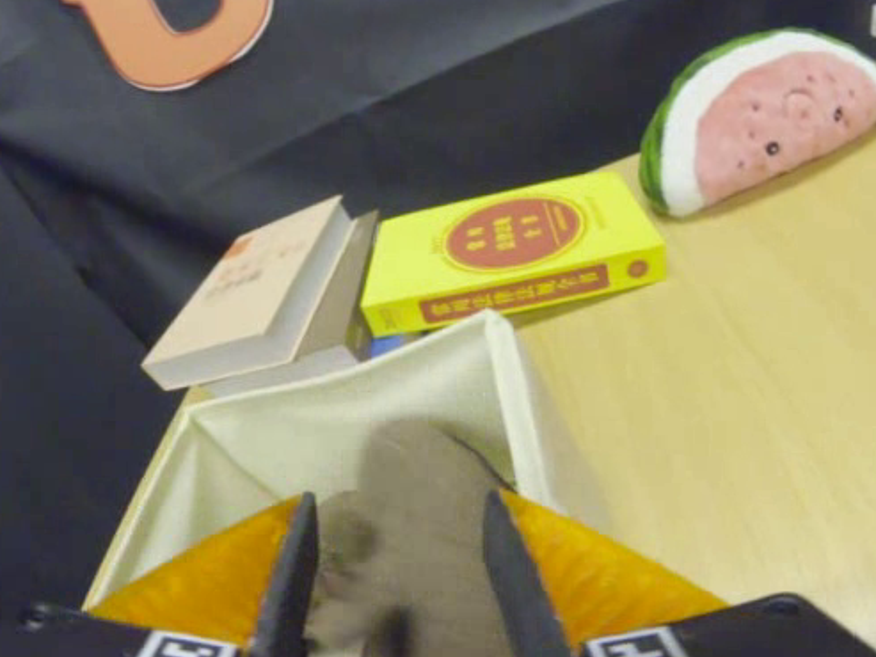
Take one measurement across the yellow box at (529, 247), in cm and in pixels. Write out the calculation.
Real span ≈ 25.9 cm
Edge pixels: (364, 285), (650, 220)
Span in the image = √((650 - 364)² + (285 - 220)²) = 293 px
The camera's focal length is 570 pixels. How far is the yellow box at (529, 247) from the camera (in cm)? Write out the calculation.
Depth = focal length · real span / span in the image = 570 · 25.9 / 293 = 50.4 cm
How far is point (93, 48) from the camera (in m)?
0.748
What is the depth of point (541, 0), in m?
0.691
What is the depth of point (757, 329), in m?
0.346
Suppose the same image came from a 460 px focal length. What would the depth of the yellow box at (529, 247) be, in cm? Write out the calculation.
Depth = focal length · real span / span in the image = 460 · 25.9 / 293 = 40.7 cm
